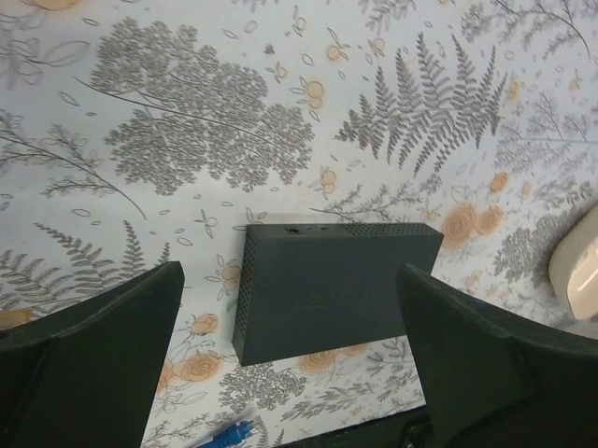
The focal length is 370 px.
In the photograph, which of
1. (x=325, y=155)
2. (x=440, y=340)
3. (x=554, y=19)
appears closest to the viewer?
(x=440, y=340)

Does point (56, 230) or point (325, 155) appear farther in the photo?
point (325, 155)

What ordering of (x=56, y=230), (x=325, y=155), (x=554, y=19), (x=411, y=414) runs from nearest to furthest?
1. (x=56, y=230)
2. (x=325, y=155)
3. (x=554, y=19)
4. (x=411, y=414)

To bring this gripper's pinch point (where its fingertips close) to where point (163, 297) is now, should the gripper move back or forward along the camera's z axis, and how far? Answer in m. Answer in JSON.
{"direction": "back", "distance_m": 0.021}

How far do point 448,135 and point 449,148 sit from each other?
1.2 centimetres

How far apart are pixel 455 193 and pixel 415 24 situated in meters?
0.144

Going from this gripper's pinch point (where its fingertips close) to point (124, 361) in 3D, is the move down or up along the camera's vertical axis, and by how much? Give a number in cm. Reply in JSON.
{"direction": "down", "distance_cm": 1.9}

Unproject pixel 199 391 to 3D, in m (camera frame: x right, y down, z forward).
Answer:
(-0.072, 0.128, 0.285)

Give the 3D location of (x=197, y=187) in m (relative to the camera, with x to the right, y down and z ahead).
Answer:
(-0.056, -0.024, 0.220)

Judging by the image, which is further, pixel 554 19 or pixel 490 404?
pixel 554 19

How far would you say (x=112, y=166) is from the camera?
19.6cm

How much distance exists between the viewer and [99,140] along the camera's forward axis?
189 mm

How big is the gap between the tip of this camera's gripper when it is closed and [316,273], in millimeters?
105

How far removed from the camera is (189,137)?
20.7cm

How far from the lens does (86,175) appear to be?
19.3 centimetres

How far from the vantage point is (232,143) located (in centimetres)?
21.8

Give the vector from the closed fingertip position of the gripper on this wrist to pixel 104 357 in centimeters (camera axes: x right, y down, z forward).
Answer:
(-4.5, 1.4, -6.0)

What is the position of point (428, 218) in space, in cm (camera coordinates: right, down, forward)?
(11.8, -0.7, 31.5)

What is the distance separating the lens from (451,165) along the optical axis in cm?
30.1

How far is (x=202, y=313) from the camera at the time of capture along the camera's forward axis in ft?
0.844

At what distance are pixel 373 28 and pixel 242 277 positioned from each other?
0.182 metres

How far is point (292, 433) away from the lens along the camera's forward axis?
35.6cm

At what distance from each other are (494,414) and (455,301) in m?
0.030

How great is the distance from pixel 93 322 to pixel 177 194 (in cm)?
14.0

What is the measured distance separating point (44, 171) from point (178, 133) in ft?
0.230

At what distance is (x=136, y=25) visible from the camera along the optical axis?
0.176 meters
